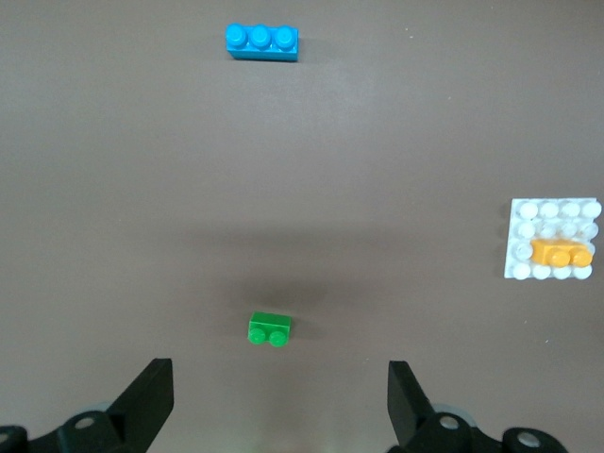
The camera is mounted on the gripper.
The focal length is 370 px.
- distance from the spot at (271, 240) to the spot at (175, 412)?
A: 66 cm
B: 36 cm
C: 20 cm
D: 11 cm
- B
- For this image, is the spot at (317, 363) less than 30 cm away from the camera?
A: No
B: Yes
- A
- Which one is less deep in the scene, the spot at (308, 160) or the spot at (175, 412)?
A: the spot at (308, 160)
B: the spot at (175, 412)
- A
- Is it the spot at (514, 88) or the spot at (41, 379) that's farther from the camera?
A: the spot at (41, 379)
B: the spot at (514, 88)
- A
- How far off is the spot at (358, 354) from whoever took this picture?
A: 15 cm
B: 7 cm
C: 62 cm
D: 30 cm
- C
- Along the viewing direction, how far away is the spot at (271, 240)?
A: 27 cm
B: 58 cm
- B
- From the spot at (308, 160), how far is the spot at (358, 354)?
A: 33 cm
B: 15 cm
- A
